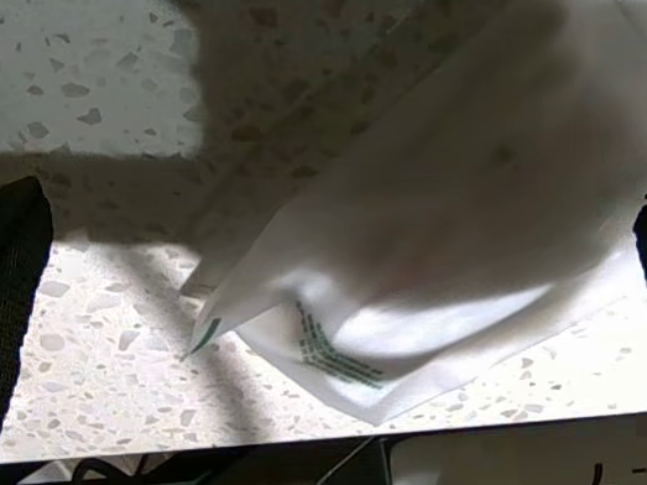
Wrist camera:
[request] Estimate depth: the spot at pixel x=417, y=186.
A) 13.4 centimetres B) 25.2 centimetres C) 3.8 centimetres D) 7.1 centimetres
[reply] A
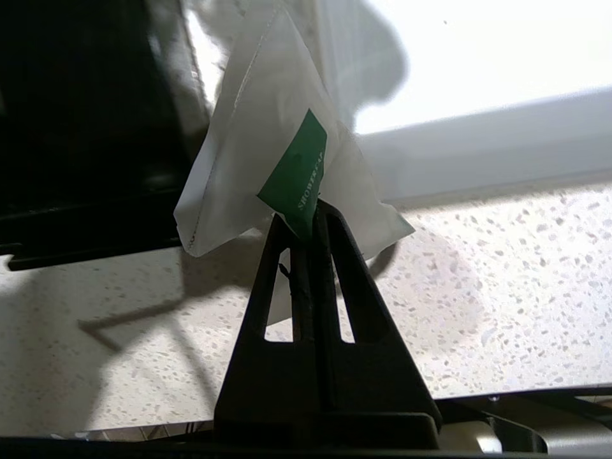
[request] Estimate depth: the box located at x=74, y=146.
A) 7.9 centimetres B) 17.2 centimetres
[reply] B
